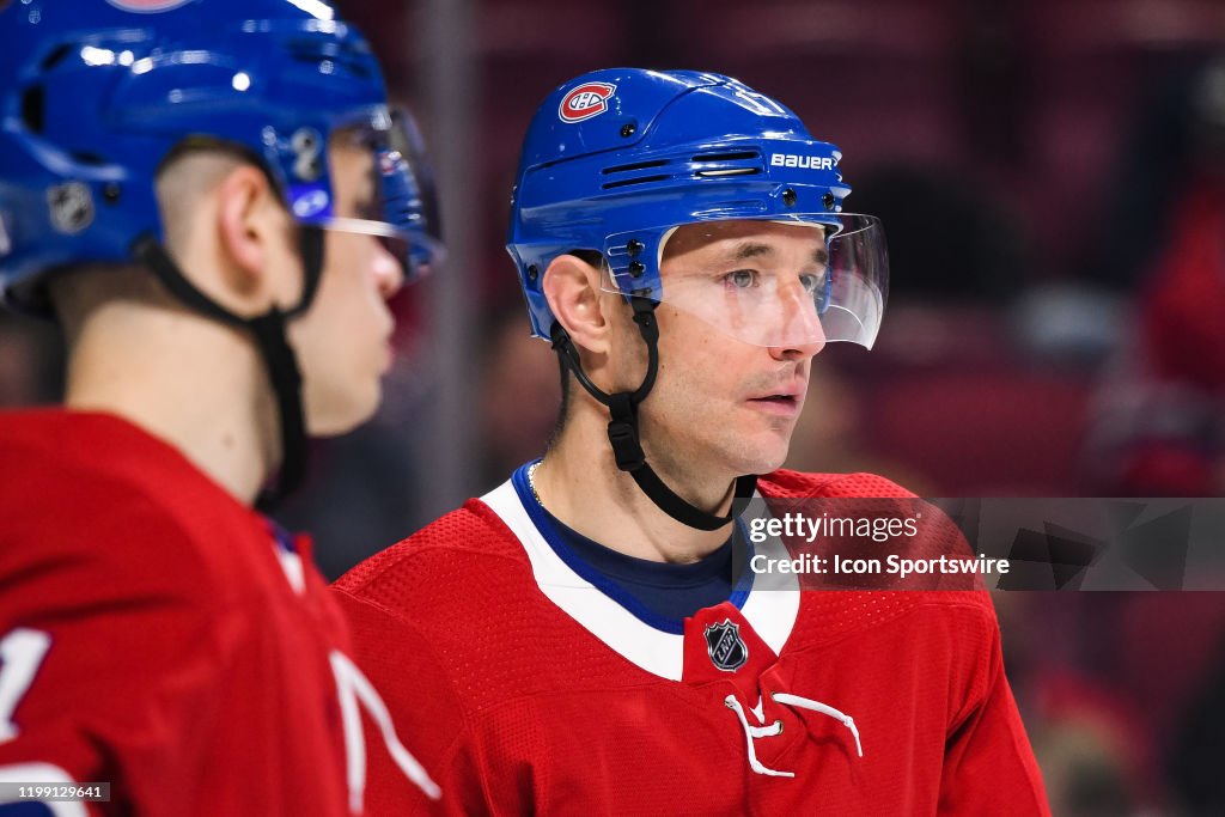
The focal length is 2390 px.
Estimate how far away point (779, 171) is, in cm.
163.7
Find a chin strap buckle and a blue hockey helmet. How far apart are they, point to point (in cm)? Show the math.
Chin strap buckle: at (625, 432), depth ≈ 168.5 cm
Blue hockey helmet: at (680, 180), depth ≈ 162.9 cm
Offset across the image ≈ 17.8 cm
Depth offset = 168.5 - 162.9 = 5.6 cm
Straight-line distance = √(offset across the image² + depth offset²) = √(17.8² + 5.6²) = 18.7 cm
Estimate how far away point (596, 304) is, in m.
1.719
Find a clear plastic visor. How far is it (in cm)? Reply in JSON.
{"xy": [778, 276], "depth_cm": 167.4}
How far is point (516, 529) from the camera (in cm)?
168.2
